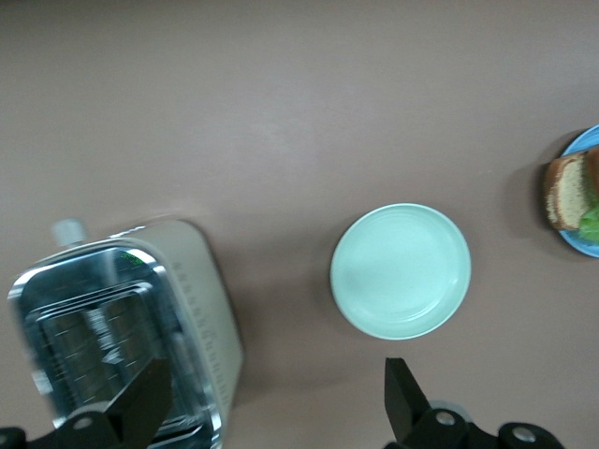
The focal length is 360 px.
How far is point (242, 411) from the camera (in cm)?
56.0
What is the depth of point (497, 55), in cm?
49.6
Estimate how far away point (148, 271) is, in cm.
33.5
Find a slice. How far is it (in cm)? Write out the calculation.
Pixel: (568, 198)
Opposite edges: (563, 157), (572, 229)
Span in pixels = sqrt((572 - 563)^2 + (229 - 157)^2) = 73 px
Real span ≈ 10.0 cm
Depth = focal length * real span / span in pixels = 360 * 10.0 / 73 = 49.3 cm
